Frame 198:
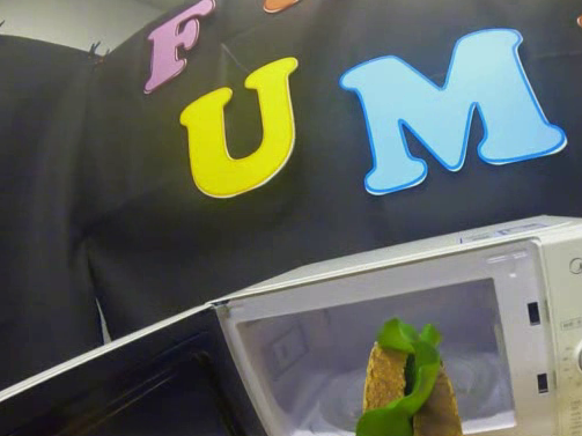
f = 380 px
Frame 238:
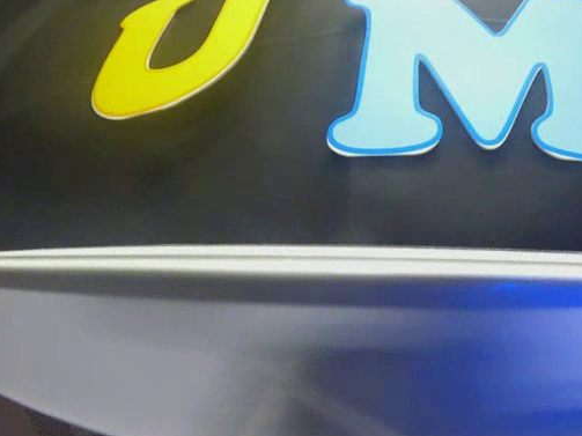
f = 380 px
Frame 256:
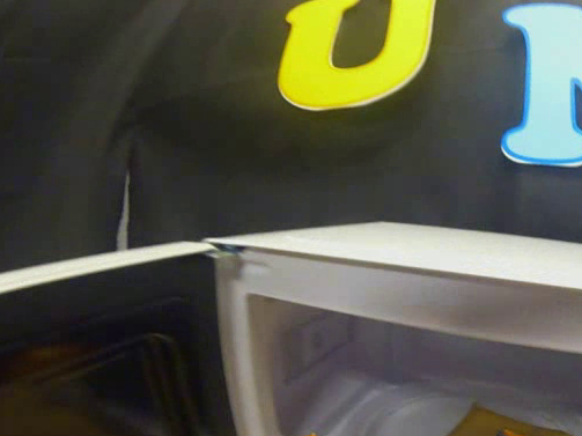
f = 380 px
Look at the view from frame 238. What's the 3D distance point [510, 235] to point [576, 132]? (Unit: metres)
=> 0.15 m
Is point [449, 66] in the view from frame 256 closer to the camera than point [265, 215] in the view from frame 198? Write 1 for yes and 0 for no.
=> 1
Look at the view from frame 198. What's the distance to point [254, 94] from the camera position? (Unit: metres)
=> 0.79 m
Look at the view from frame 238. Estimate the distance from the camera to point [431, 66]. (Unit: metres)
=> 0.35 m
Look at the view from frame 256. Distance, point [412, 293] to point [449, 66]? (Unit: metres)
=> 0.44 m
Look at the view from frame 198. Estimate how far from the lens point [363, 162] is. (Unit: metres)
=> 0.65 m
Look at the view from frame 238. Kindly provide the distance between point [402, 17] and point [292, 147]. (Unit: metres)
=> 0.22 m
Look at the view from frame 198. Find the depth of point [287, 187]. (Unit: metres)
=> 0.73 m
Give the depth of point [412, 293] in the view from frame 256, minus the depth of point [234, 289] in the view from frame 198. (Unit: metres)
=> -0.63 m
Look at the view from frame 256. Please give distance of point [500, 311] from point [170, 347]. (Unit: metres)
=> 0.16 m
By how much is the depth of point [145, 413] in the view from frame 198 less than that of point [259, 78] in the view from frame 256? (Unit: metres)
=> 0.42 m
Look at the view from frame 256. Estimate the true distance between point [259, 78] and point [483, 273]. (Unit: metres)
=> 0.64 m
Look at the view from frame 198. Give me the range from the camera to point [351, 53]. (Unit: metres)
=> 0.69 m
